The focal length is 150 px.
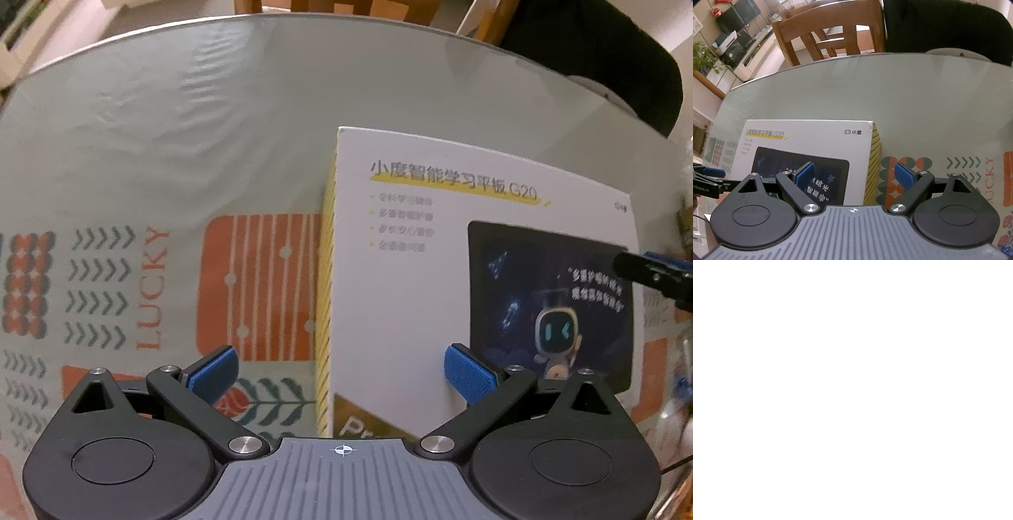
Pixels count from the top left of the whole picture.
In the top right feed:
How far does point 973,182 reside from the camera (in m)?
0.16

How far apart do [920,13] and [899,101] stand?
264mm

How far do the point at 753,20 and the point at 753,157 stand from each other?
3435 mm

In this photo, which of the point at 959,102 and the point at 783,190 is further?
the point at 959,102

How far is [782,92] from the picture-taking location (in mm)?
350

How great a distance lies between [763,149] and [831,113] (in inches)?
5.49

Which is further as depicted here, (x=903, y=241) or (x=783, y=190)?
(x=783, y=190)

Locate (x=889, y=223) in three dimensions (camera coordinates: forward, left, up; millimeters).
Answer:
(47, -13, -36)

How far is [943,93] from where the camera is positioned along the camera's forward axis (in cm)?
23.8

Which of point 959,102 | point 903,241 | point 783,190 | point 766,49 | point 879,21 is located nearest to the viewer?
point 903,241

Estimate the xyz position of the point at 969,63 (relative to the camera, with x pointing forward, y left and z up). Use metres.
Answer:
(0.249, -0.272, 0.154)

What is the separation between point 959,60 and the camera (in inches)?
10.21

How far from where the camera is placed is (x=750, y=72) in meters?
1.87

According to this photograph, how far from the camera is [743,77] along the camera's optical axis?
1.80m

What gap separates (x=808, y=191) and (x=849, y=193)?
0.163ft

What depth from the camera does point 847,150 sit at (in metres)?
0.16

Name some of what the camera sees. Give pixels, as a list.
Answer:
- round glass table [913,96]
- plant [703,58]

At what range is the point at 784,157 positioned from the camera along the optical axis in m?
0.18
